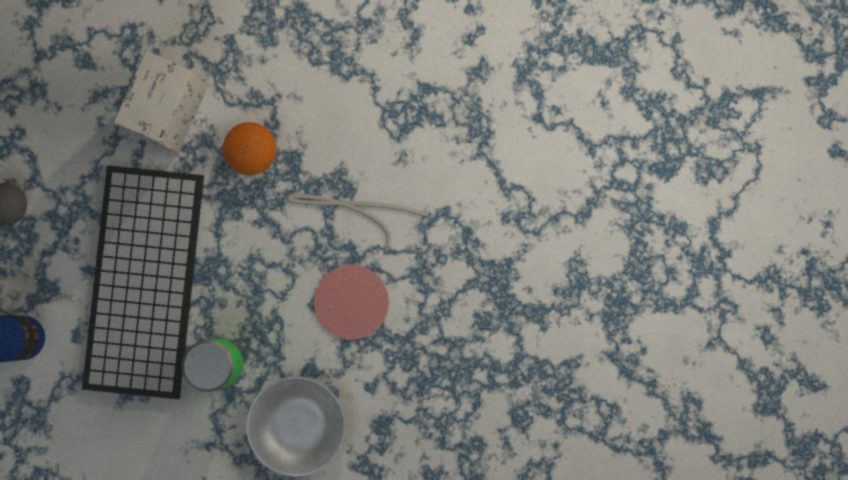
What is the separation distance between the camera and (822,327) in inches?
89.88

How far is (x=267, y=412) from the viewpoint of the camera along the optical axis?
2269 mm

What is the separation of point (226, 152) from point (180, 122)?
0.240 ft

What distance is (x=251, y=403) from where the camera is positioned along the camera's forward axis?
227.8cm

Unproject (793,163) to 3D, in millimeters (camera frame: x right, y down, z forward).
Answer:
(497, -103, 2293)

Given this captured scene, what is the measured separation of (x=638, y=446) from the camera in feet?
7.466

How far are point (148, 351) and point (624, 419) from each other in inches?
25.22

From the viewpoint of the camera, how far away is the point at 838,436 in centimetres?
227.6

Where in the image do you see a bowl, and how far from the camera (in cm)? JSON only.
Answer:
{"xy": [296, 426], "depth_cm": 227.3}

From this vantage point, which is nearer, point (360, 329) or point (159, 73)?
point (159, 73)

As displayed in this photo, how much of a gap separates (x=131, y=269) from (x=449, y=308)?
0.427 meters

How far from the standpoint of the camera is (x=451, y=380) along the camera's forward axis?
2.280 m

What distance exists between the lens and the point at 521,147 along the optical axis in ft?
7.527

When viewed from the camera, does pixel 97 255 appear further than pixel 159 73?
Yes

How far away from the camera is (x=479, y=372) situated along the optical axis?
2280mm

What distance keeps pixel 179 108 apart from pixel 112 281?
267mm

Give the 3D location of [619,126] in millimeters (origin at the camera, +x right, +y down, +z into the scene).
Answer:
(263, -153, 2295)

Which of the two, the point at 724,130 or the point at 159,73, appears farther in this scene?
the point at 724,130
